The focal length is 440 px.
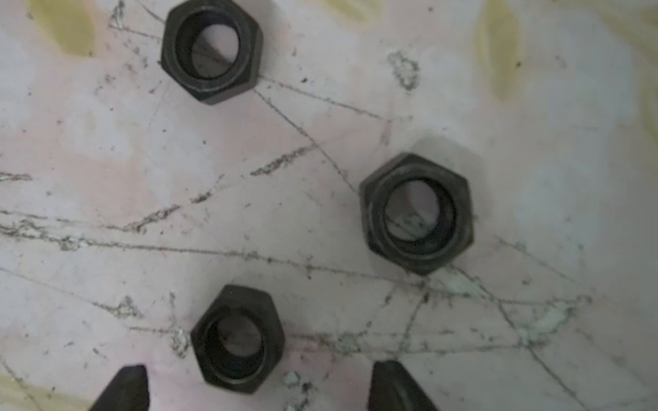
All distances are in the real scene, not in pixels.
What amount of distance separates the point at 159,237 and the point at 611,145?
116 millimetres

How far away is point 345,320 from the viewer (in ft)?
0.396

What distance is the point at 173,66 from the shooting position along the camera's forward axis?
9.9 cm

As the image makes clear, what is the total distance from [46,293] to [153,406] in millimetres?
42

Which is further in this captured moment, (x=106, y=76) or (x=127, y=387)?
(x=106, y=76)

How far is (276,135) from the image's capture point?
0.115m

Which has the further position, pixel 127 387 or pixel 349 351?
pixel 349 351

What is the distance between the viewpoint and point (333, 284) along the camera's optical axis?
4.71 inches

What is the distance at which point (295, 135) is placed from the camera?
116mm

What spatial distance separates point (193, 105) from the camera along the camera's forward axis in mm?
114

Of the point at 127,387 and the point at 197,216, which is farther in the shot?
the point at 197,216

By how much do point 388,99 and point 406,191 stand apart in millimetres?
22

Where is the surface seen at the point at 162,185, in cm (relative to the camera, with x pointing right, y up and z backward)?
(-4.6, 0.5, -11.5)

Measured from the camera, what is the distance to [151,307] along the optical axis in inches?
4.67

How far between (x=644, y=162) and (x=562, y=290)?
0.034 meters

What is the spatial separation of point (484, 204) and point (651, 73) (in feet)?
0.160

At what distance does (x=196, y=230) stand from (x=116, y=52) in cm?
5.2

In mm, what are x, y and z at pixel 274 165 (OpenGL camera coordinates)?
(-15, 10, -116)

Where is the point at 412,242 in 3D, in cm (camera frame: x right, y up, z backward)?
(1.9, -0.7, -11.5)

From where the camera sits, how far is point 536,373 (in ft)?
0.405

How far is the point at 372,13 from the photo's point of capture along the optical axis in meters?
0.113
